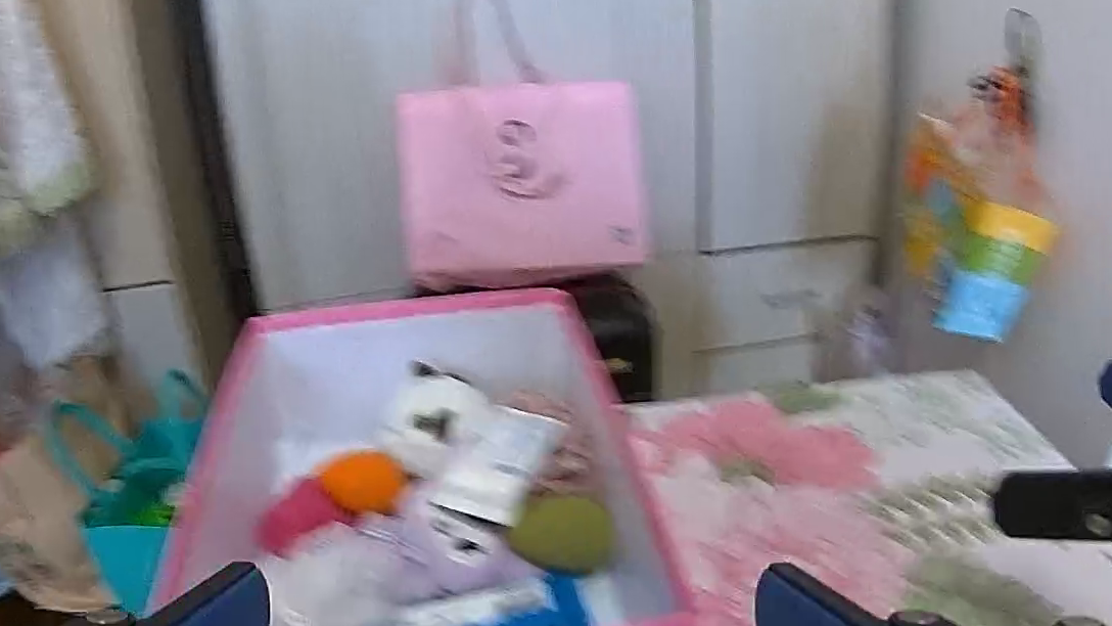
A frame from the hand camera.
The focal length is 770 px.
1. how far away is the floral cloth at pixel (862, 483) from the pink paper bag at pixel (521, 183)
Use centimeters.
The real-world distance between the pink paper bag at pixel (521, 183) and the floral cloth at pixel (862, 483) is approximately 64.6 cm.
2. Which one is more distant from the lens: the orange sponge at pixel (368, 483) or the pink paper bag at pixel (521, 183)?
Comparing how far the orange sponge at pixel (368, 483) and the pink paper bag at pixel (521, 183) are from the camera, the farther is the pink paper bag.
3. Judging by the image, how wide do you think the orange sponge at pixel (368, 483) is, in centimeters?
Width-wise, the orange sponge at pixel (368, 483) comes in at 3.6 cm.
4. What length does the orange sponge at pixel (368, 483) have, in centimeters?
The estimate for the length of the orange sponge at pixel (368, 483) is 5.1 cm.
